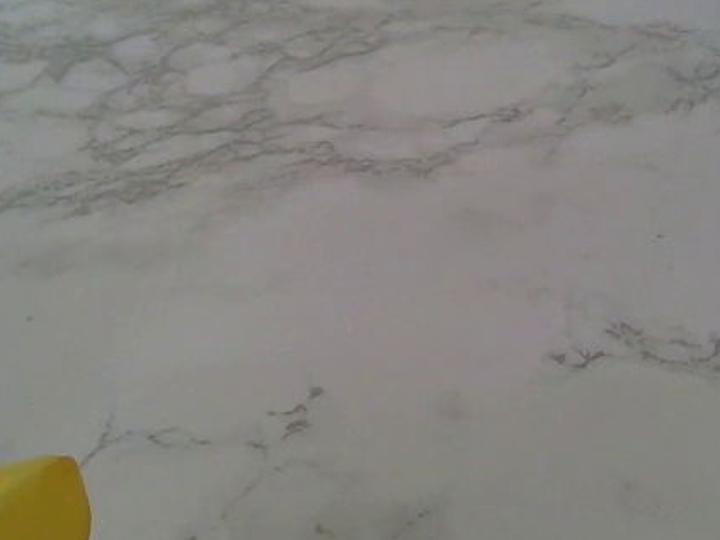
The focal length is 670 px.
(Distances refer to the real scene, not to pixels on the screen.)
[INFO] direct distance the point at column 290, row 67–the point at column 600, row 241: 145 mm
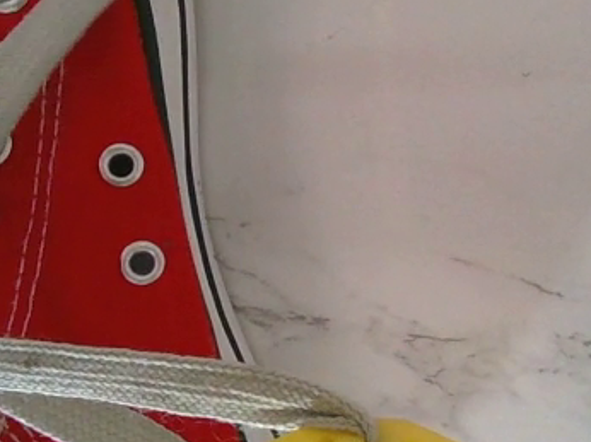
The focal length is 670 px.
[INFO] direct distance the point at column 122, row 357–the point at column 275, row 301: 73 mm
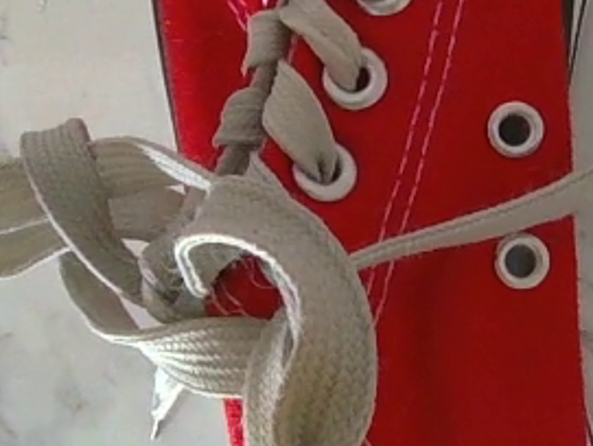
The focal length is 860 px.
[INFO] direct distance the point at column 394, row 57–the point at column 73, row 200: 52 mm
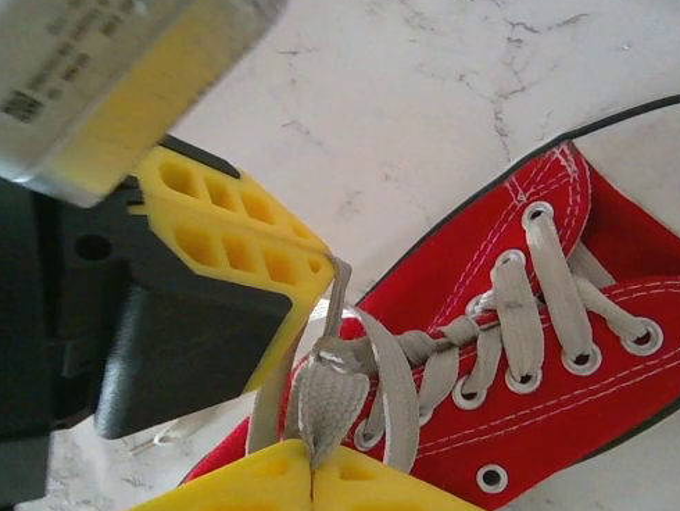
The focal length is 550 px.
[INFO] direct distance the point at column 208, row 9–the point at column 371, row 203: 170 mm
